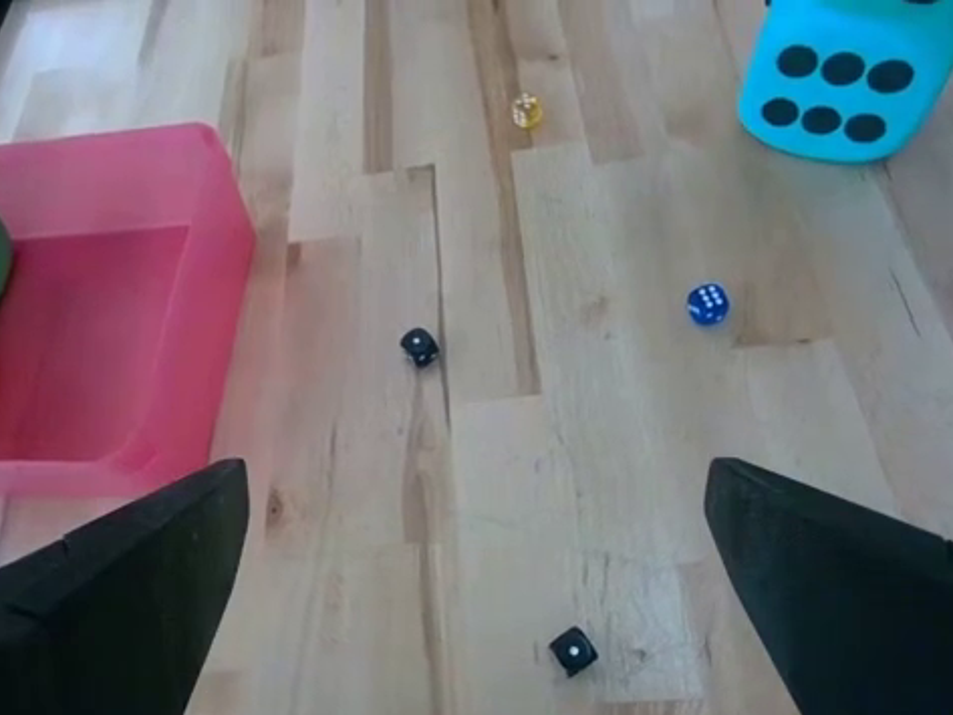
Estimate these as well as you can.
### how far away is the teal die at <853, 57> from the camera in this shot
Approx. 28.7 centimeters

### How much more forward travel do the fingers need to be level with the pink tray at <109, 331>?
Approx. 25.4 centimeters

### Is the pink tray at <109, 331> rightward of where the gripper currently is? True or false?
False

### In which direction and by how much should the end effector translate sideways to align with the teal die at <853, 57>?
Right: 18.0 centimeters

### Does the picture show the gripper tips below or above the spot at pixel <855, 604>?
Above

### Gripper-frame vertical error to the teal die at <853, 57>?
Up: 8.8 centimeters

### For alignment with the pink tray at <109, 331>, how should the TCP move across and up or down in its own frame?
Left: 18.7 centimeters, then down: 4.9 centimeters

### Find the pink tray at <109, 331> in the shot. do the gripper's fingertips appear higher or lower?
Lower

